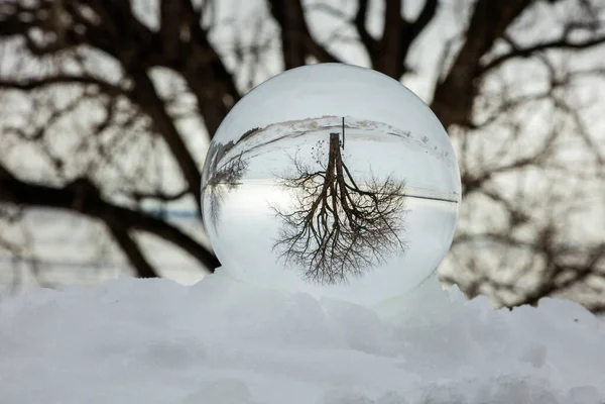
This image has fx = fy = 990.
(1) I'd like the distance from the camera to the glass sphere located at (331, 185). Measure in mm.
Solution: about 304 millimeters
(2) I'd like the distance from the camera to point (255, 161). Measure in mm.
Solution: about 311 millimeters
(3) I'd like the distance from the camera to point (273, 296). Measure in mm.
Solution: about 309 millimeters
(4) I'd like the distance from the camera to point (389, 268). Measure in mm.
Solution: about 310 millimeters
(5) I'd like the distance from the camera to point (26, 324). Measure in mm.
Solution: about 290 millimeters
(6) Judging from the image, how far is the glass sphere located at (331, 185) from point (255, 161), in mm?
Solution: about 26 millimeters
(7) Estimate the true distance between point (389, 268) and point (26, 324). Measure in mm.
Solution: about 111 millimeters
